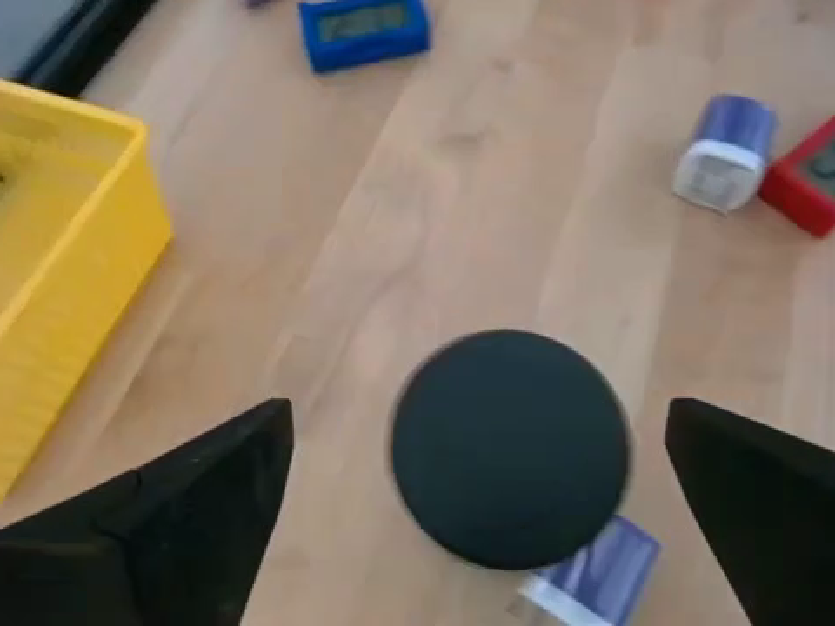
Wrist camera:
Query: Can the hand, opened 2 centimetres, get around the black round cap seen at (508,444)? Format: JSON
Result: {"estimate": false}
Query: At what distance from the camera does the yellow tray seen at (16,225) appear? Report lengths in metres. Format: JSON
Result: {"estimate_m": 0.250}
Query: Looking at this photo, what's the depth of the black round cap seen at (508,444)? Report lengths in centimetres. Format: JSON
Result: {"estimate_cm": 10.4}
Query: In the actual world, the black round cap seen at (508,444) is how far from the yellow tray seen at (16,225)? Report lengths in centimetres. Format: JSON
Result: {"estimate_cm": 25.5}
